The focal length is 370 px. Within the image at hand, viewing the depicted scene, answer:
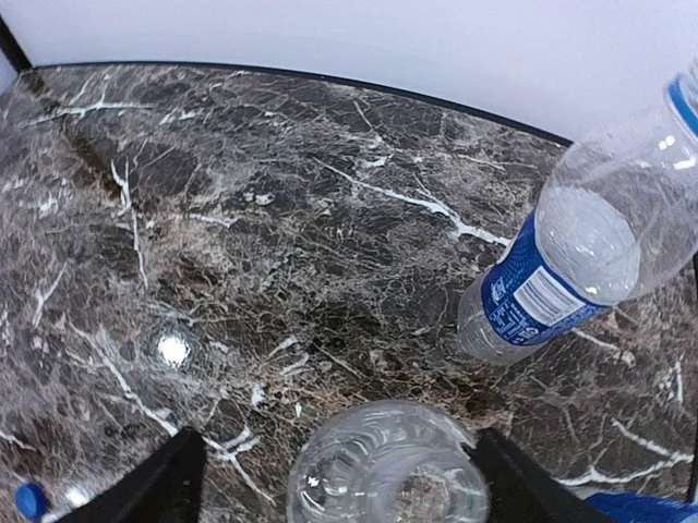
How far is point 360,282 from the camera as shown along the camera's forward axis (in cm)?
28.3

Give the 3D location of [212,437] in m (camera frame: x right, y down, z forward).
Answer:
(-0.090, 0.124, 0.235)

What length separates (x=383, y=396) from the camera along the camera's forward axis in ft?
0.807

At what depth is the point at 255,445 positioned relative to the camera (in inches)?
9.17

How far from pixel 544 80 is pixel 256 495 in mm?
452

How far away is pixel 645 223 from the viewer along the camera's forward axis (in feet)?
0.308

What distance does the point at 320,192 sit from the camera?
31.9 centimetres

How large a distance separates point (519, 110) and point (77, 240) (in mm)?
486

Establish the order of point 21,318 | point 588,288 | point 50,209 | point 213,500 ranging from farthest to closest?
point 50,209, point 21,318, point 213,500, point 588,288

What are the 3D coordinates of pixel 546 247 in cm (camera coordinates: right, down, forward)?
(8.1, -0.6, 13.1)

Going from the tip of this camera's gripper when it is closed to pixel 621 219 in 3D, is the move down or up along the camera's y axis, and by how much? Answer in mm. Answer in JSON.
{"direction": "up", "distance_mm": 66}

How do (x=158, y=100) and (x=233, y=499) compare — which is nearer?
(x=233, y=499)

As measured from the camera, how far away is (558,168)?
11.8 centimetres

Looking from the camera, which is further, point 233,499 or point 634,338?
point 634,338

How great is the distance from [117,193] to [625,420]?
0.510m

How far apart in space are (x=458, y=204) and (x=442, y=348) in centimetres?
12.7

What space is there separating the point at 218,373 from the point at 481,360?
19.2 cm

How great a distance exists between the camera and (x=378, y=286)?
281mm

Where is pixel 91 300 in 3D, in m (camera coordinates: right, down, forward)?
(-0.220, 0.033, 0.281)

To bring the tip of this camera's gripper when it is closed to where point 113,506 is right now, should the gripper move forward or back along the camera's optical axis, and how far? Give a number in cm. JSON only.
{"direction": "back", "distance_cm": 3.6}

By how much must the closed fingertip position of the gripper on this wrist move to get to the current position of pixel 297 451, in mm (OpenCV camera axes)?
(-29, 77, 137)

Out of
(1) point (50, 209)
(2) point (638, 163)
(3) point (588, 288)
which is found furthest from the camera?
(1) point (50, 209)

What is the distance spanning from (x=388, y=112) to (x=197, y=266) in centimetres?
23.8

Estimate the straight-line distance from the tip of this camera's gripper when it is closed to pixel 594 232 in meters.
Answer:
0.109

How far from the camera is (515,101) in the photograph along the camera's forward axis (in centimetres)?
35.5

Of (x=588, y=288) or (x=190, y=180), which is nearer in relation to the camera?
(x=588, y=288)

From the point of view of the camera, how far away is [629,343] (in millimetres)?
250
